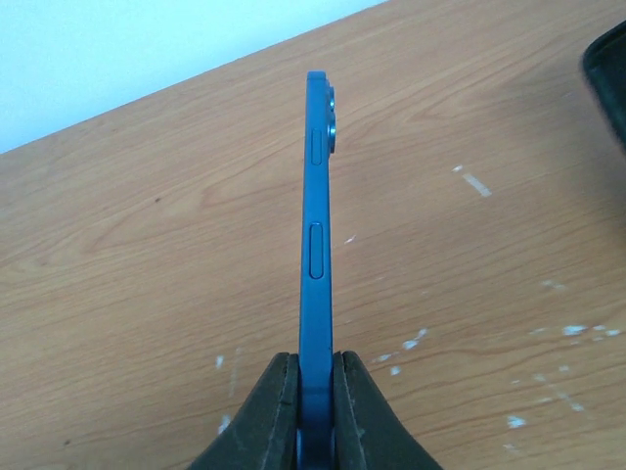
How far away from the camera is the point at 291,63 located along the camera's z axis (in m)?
0.40

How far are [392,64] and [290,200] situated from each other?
6.71 inches

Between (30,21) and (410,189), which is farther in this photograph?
(30,21)

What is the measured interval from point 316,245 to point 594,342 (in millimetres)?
174

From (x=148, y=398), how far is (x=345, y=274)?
14.5 cm

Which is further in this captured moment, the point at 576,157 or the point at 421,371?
the point at 576,157

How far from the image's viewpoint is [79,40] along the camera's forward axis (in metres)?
0.40

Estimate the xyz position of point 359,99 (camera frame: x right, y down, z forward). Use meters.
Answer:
(0.044, -0.121, 0.338)

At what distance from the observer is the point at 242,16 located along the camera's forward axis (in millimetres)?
414

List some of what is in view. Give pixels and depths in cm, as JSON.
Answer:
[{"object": "phone", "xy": [315, 225], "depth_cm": 9.9}]

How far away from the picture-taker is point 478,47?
0.33 meters

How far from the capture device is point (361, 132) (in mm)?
313

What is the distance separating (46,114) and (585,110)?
1.784ft

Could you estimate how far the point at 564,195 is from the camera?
234 mm

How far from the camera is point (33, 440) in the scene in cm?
24.1

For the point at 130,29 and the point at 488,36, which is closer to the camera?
the point at 488,36

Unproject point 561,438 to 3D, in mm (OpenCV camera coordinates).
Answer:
(114, 91, 170)

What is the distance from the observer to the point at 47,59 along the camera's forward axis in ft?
1.33
